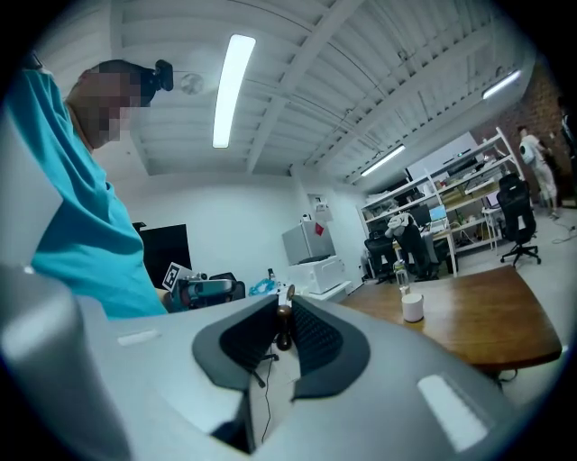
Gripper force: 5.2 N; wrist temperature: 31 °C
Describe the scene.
This is a wide fisheye view of a bright workshop or office with a white beamed ceiling and long lights. A person stands close by on the left, and a wooden table holds a bottle and a white cup-like object on the right. Shelves, office chairs and more people are in the background.
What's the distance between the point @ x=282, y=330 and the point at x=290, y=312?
~19 mm
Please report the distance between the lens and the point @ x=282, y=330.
~98 mm
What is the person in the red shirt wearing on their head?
The shirt is blue; they wear a dark cap-like item with a device on it.
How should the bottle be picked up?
Grip it gently around the body and keep it upright as you lift.
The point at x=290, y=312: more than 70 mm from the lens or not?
yes
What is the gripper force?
The gripper force is 5.2 N.
